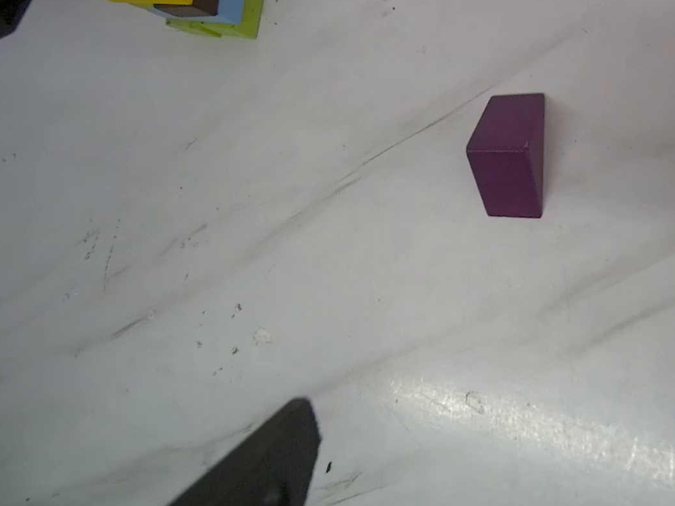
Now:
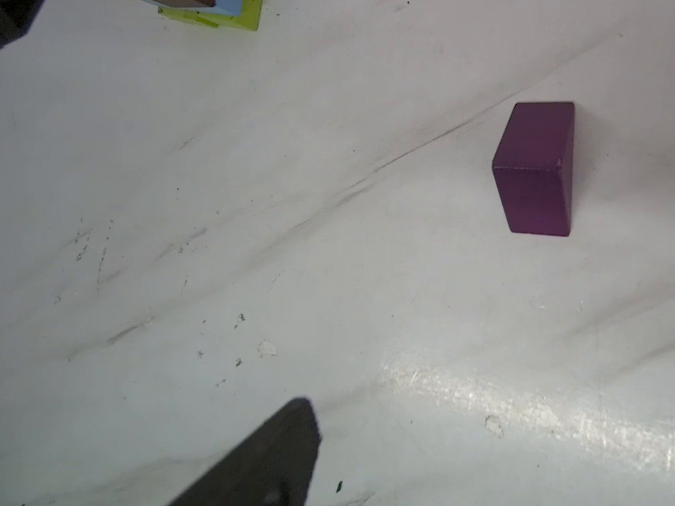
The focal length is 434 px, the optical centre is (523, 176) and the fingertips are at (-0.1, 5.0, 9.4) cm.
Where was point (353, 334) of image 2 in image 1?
[343, 318]
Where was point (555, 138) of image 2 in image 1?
[524, 124]
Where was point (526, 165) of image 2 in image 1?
[497, 148]
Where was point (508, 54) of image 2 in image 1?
[485, 52]
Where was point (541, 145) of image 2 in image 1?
[513, 131]
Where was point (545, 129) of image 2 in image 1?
[517, 117]
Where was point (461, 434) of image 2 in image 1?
[443, 411]
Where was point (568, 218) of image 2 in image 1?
[540, 200]
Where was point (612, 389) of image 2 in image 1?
[583, 361]
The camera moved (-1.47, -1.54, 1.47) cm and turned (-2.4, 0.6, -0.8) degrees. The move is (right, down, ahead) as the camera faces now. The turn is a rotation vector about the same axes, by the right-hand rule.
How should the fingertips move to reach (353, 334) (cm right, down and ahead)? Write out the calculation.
Same point in image 1: (343, 318)
Lens distortion: small
With the camera's turn undone = (343, 318) rotated by (2.4, -0.6, 0.8) degrees = (338, 296)
Parallax in y = 296 - 334 = -38 px
Pixels from centre = 296 - 176 = 120 px
Depth = (focal length * move down - pixels from centre * move ahead) / parallax = (434 * (-1.54) - 120 * 1.47) / (-38) = (-668.36 - 176.4) / (-38) = -844.76 / (-38) = 22.2 cm
Right of the camera ≈ -8.7 cm
Down from the camera ≈ 7.6 cm
Offset = (right, down, depth) - fingertips = (-8.7, 7.6, 22.2) - (-0.1, 5.0, 9.4) = (-8.6, 2.6, 12.8) cm
Is that point where the fingertips would close? no
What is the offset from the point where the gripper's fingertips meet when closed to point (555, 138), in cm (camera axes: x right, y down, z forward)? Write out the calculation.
Same point in image 1: (524, 124)
Lens distortion: small
With the camera's turn undone = (524, 124) rotated by (2.4, -0.6, 0.8) degrees = (520, 105)
Parallax in x = 520 - 555 = -35 px
Pixels from centre = 520 - 523 = -3 px
Depth = (focal length * move right - pixels from centre * move ahead) / parallax = (434 * (-1.47) - (-3) * 1.47) / (-35) = (-637.98 - (-4.41)) / (-35) = -633.57 / (-35) = 18.1 cm
Right of the camera = (x - centre x) * depth / focal length = (555 - 523) * 18.1 / 434 = 1.3 cm
Down from the camera = (y - centre y) * depth / focal length = (138 - 176) * 18.1 / 434 = -1.6 cm
Offset = (right, down, depth) - fingertips = (1.3, -1.6, 18.1) - (-0.1, 5.0, 9.4) = (1.4, -6.6, 8.7) cm
Is that point where the fingertips would close? no
